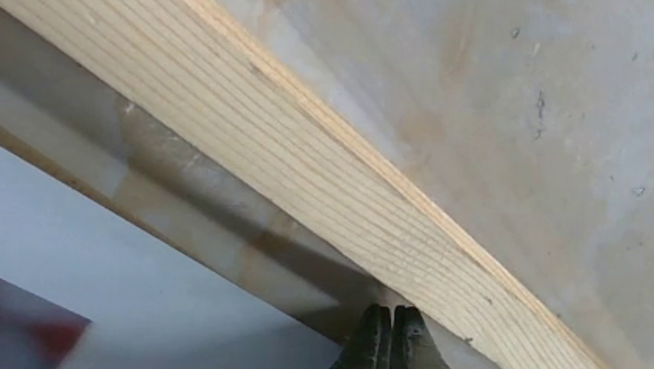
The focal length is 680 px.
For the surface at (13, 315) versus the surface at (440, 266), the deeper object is the surface at (440, 266).
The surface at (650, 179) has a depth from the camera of 18.8 centimetres.
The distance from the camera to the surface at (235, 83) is 10.3 centimetres.
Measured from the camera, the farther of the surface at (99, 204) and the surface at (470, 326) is the surface at (470, 326).
